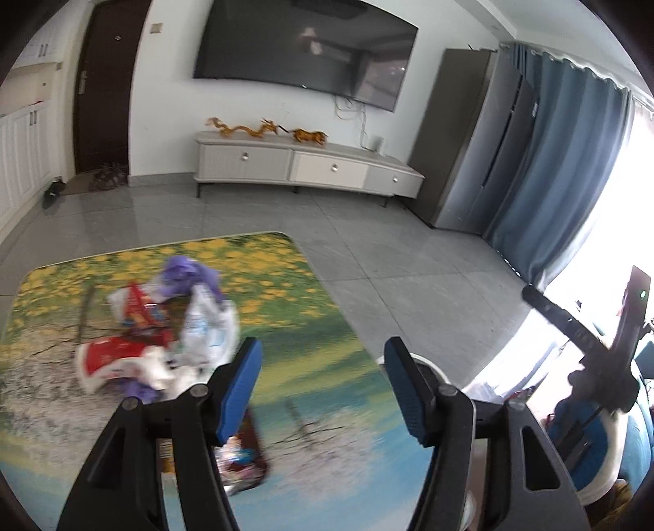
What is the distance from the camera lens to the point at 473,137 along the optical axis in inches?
57.03

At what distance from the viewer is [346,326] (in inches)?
13.72

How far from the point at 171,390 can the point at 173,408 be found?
0.18 meters

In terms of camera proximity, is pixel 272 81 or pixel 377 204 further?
pixel 377 204

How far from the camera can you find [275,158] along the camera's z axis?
4.890 ft

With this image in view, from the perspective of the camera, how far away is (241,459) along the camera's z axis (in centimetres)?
17.2

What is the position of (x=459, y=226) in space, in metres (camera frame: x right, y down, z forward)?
(1.267, -0.458, 2.078)

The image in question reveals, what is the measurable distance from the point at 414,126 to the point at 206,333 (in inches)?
94.50

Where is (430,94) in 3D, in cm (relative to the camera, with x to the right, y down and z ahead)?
(97.4, -166.1, 170.1)

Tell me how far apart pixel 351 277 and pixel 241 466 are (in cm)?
108.4

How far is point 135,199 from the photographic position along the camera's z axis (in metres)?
1.30

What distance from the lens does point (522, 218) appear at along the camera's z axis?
70.17 inches

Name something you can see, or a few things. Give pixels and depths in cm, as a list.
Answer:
- flower-print cover (286, 318): 33.7 cm
- dark packet (245, 453): 18.0 cm
- grey fridge (482, 143): 150.5 cm
- TV cabinet (306, 163): 159.0 cm

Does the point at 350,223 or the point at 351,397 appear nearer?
the point at 351,397

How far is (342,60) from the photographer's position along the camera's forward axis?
1312 mm

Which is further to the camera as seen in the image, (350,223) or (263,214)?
(350,223)

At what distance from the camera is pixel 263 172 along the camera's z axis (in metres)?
1.53

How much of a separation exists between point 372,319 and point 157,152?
5.963 feet
